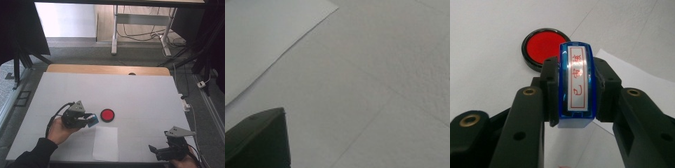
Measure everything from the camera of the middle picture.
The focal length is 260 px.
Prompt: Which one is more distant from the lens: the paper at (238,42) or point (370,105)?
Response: paper at (238,42)

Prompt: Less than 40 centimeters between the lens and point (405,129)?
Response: yep

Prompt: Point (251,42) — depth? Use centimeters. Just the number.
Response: 25.7

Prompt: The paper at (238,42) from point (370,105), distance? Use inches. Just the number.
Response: 5.6

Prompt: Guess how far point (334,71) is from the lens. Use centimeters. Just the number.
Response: 21.8

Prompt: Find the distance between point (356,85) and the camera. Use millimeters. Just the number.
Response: 206

